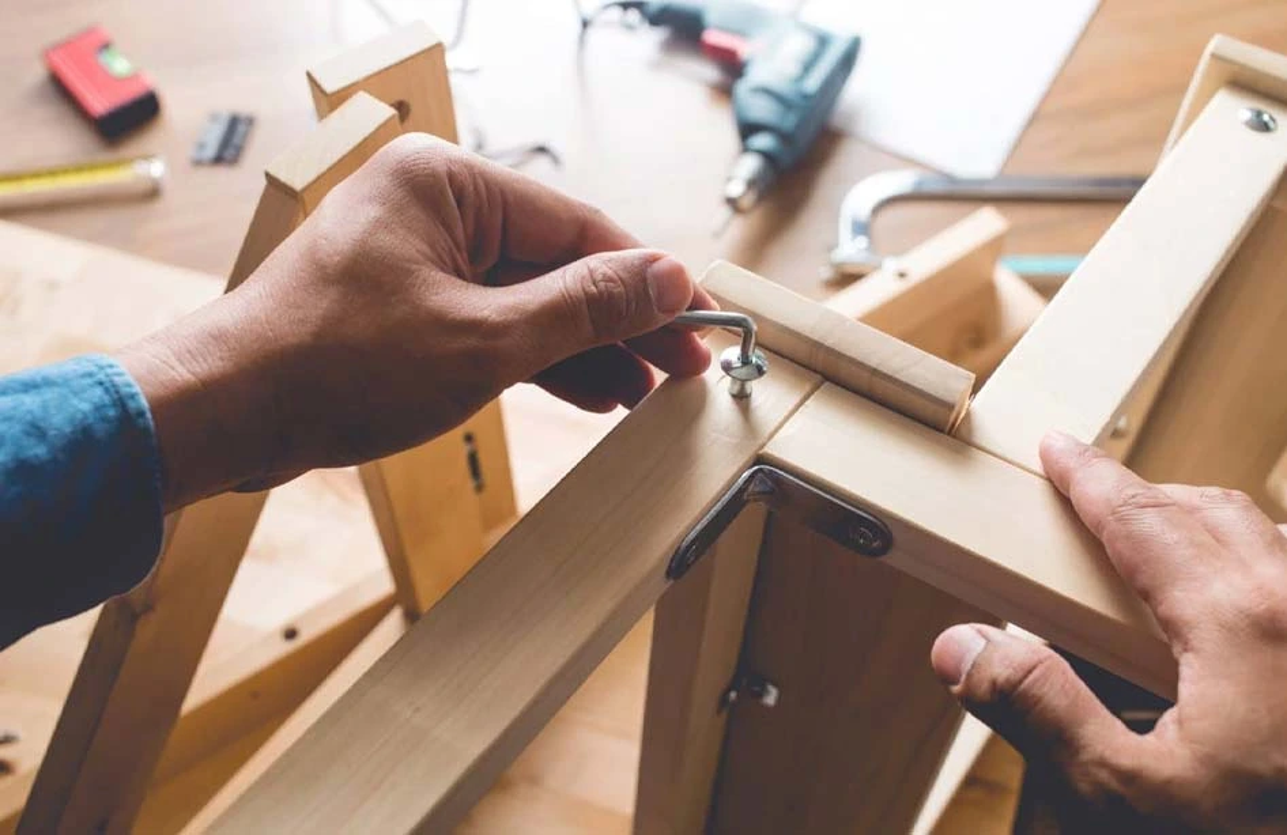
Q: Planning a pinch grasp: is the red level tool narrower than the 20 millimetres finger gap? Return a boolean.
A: false
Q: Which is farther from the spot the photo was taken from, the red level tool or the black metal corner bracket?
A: the red level tool
